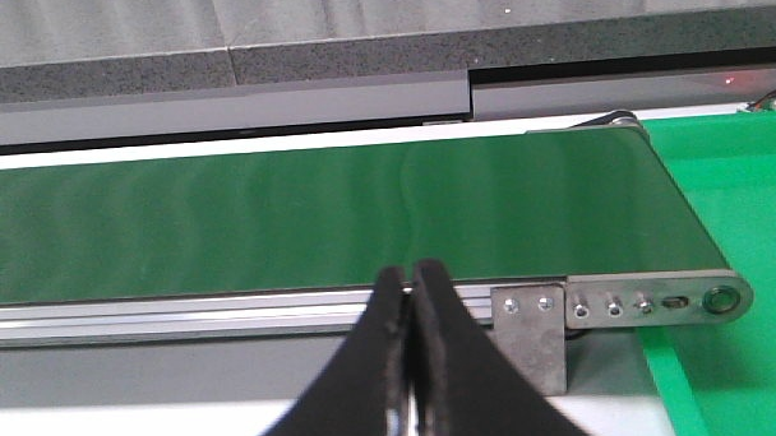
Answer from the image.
Aligning the TCP with the metal end bracket seen at (618, 304) requires a shift to the right.
The depth of the metal end bracket seen at (618, 304) is 29 cm.
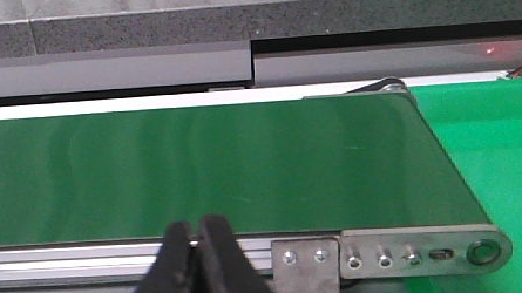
Aligning the TCP with the green tray seen at (513, 177) requires a shift to the right.
The depth of the green tray seen at (513, 177) is 43 cm.
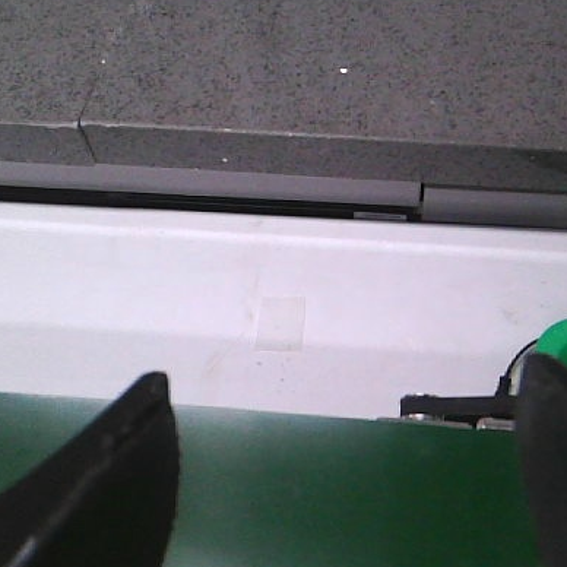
Aligning the TCP with the green belt seen at (314, 503) requires a shift to the left.
The depth of the green belt seen at (314, 503) is 34 cm.
